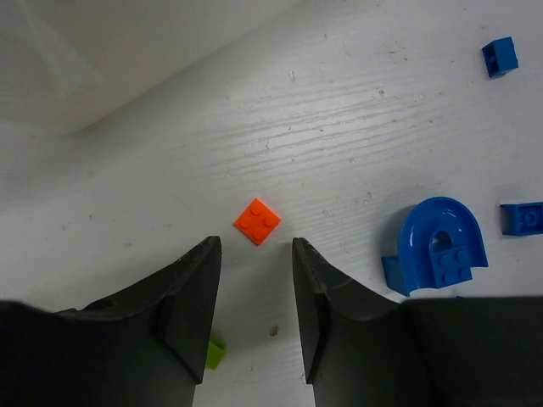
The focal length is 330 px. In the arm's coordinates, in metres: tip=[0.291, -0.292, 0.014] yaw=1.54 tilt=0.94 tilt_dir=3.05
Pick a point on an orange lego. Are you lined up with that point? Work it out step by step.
Orange lego: pixel (257, 222)
Spot straight below the gripper: (259, 243)
Error right in the image ≈ -0.001 m
Error up in the image ≈ 0.010 m
Image right, in the arm's axes = (cos(yaw), sin(yaw)) = (cos(1.54), sin(1.54)) = (0.031, 1.000)
Image up, in the arm's axes = (-sin(yaw), cos(yaw)) = (-1.000, 0.031)
Move = error right * image right + error up * image up = -0.001 * (0.031, 1.000) + 0.010 * (-1.000, 0.031) = (-0.010, -0.001) m
Target = tip + move = (0.291, -0.292) + (-0.010, -0.001) = (0.281, -0.293) m
Length of the move = sqrt((-0.010)^2 + (-0.001)^2) = 0.010 m
Lined up (within 0.02 m)? 0.010 < 0.02, so yes
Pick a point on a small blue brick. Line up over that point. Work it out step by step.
Small blue brick: pixel (501, 55)
Spot straight below the gripper: (259, 243)
Error right in the image ≈ 0.118 m
Error up in the image ≈ 0.092 m
Image right, in the arm's axes = (cos(yaw), sin(yaw)) = (cos(1.54), sin(1.54)) = (0.031, 1.000)
Image up, in the arm's axes = (-sin(yaw), cos(yaw)) = (-1.000, 0.031)
Move = error right * image right + error up * image up = 0.118 * (0.031, 1.000) + 0.092 * (-1.000, 0.031) = (-0.088, 0.121) m
Target = tip + move = (0.291, -0.292) + (-0.088, 0.121) = (0.203, -0.171) m
Length of the move = sqrt((-0.088)^2 + 0.121^2) = 0.150 m
Lined up before the move (within 0.02 m)? 0.150 >= 0.02, so no
